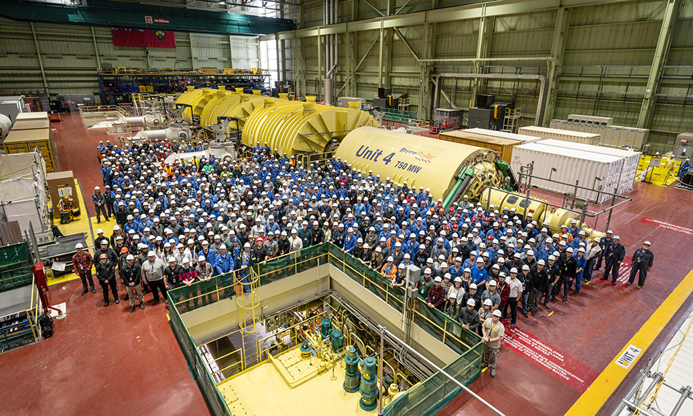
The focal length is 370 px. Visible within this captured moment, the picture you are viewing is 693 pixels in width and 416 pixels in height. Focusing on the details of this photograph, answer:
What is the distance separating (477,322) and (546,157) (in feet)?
44.1

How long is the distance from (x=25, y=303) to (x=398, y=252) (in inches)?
377

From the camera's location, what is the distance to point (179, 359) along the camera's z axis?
7.96 metres

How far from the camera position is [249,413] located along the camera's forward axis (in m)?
8.16

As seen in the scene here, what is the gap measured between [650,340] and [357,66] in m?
39.8

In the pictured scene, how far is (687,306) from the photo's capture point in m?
9.98

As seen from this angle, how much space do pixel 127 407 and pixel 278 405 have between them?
3079 mm

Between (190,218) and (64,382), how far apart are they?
525 centimetres

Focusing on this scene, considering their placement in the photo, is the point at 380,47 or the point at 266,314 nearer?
the point at 266,314

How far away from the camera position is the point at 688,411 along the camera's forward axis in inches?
190

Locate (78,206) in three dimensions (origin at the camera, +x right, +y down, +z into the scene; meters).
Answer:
(-11.32, -0.07, 15.64)

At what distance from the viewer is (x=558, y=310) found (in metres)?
9.75

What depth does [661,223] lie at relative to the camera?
50.5 feet

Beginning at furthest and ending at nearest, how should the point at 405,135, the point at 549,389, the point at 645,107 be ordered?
1. the point at 645,107
2. the point at 405,135
3. the point at 549,389

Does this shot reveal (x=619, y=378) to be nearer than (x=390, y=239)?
Yes

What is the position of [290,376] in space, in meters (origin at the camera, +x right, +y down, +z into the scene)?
(-1.37, 4.07, 8.97)

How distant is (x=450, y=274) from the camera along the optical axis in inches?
364

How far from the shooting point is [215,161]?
680 inches

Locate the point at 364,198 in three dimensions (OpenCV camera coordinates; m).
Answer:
(0.64, -0.34, 13.50)

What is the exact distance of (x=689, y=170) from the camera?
63.9 feet

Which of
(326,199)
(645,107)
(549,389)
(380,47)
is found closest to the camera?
(549,389)

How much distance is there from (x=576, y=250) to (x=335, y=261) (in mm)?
6719

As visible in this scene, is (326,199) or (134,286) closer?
(134,286)
